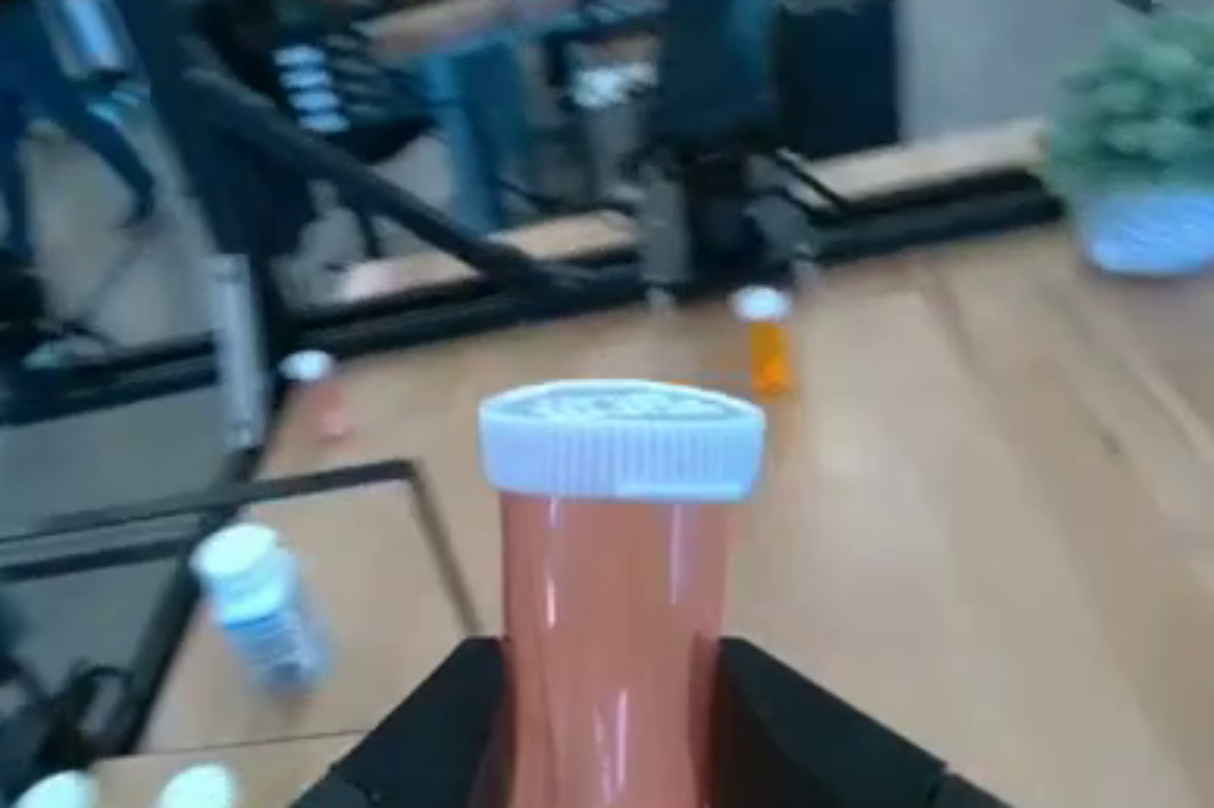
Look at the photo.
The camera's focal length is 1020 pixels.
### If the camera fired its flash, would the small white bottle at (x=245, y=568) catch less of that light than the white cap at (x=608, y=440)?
yes

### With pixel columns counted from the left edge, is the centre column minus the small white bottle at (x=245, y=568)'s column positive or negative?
positive

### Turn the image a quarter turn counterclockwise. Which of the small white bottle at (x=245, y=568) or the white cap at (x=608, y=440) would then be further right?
the small white bottle

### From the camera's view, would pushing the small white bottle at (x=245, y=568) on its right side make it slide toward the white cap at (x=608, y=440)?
no

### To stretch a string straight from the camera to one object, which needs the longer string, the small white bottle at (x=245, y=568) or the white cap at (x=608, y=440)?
the small white bottle

